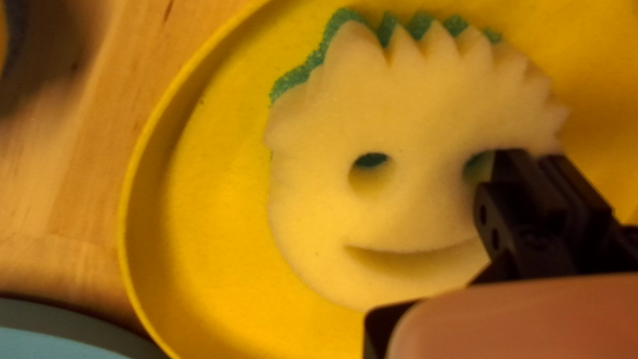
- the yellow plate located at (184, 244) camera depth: 7.8in
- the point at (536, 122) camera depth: 5.7in
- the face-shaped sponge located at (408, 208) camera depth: 6.1in
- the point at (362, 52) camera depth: 5.2in
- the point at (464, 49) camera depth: 5.4in
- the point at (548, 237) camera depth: 4.4in
